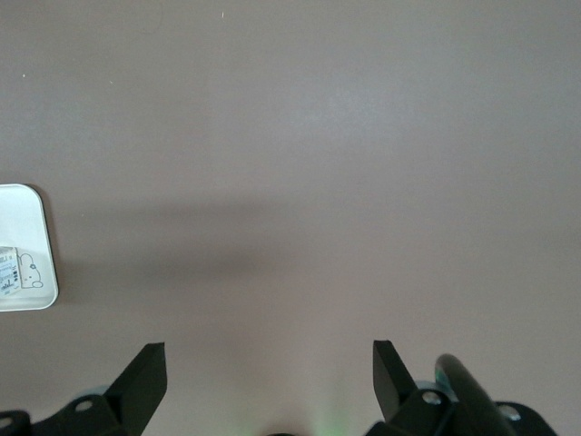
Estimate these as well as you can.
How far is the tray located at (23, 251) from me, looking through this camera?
around 59.5 centimetres
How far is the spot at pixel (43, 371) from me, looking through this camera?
around 64.5 centimetres
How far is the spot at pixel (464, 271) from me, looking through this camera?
around 61.8 centimetres
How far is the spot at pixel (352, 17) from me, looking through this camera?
around 53.6 centimetres
